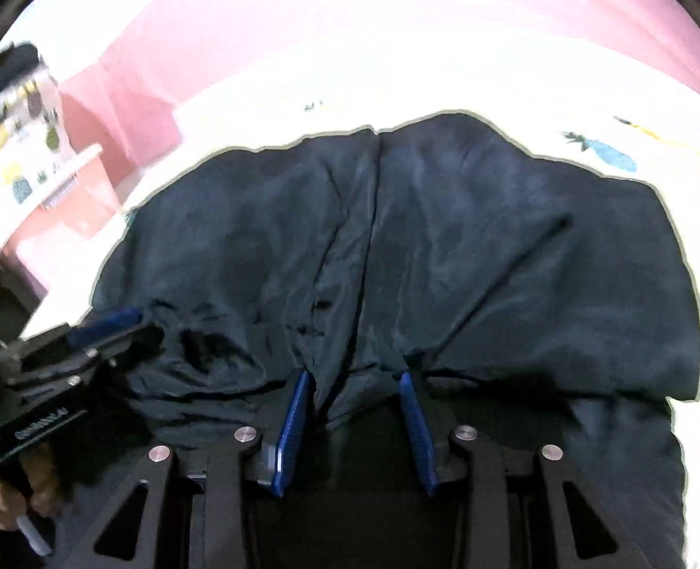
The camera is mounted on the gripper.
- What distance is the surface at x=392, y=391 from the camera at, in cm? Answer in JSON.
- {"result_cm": 12.1}
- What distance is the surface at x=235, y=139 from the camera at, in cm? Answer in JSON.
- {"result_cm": 55.9}
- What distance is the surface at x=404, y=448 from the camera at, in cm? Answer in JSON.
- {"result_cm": 10.2}
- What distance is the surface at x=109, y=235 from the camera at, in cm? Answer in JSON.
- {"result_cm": 41.8}
